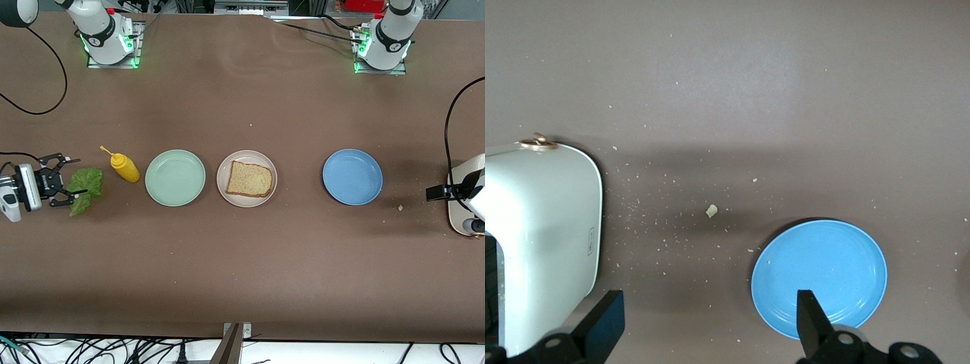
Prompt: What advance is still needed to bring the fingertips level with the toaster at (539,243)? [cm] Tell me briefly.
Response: 10.7 centimeters in the pointing direction.

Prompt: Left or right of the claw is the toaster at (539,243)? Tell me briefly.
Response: I'm going with left.

